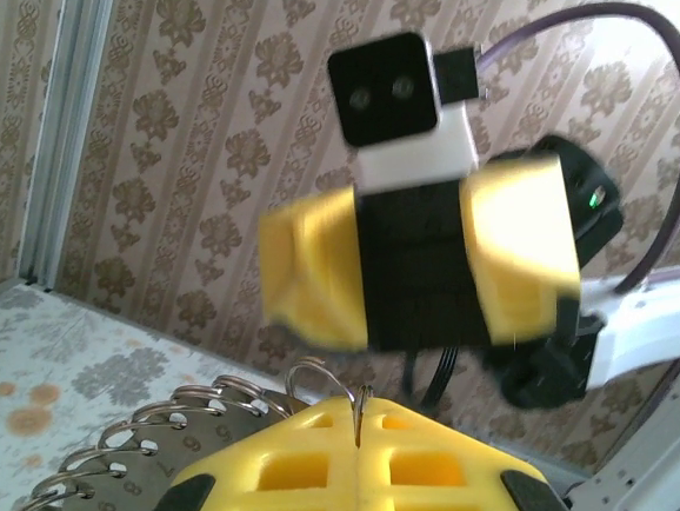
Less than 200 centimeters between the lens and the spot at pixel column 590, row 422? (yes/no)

Yes.

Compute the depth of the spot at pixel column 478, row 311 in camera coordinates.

In camera coordinates, the spot at pixel column 478, row 311 has a depth of 0.171 meters.

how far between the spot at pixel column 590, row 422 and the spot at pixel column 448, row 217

The distance separating the spot at pixel column 590, row 422 and the spot at pixel column 448, row 217 is roughly 0.759 meters.

